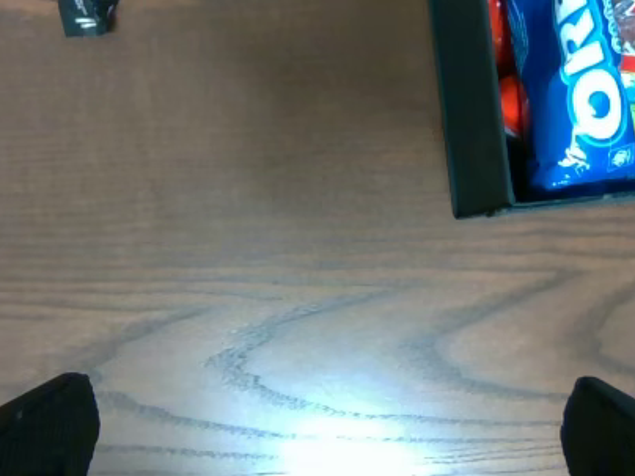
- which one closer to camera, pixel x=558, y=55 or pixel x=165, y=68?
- pixel x=558, y=55
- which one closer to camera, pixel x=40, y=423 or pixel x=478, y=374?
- pixel x=40, y=423
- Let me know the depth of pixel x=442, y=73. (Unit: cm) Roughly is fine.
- about 29 cm
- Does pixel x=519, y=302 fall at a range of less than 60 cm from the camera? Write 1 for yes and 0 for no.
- 1
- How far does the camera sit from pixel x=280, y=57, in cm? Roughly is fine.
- about 30 cm
